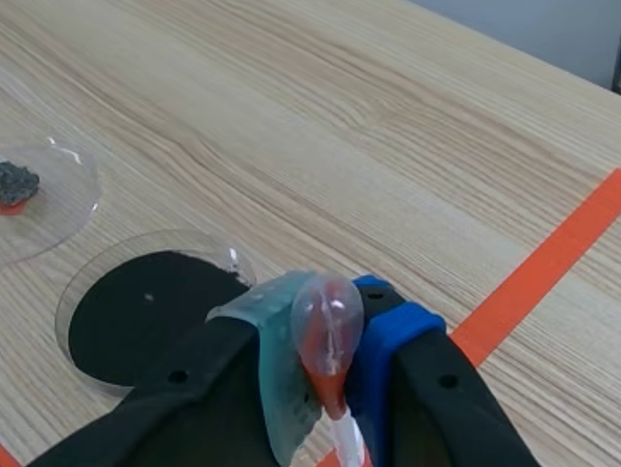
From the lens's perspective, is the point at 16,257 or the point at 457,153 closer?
the point at 16,257

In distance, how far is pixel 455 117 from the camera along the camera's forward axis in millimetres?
405

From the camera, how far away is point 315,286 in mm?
107

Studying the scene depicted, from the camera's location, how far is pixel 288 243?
1.127ft

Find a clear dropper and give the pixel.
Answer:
[325,331]

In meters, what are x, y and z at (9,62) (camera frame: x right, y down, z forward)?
(-0.195, -0.111, 0.474)

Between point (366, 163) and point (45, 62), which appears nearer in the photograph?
point (366, 163)

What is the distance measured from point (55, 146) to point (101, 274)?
0.110m

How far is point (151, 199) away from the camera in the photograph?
37.3cm

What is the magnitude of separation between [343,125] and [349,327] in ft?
1.032

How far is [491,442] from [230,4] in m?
0.485

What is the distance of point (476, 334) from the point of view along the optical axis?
296 millimetres

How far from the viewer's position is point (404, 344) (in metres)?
0.096

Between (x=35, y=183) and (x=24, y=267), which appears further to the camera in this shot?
(x=35, y=183)

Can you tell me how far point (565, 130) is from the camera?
39.0cm

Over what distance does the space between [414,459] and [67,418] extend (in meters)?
0.233

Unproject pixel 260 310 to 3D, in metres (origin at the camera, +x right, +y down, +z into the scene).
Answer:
(-0.008, 0.012, 0.107)

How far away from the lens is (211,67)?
1.498 feet
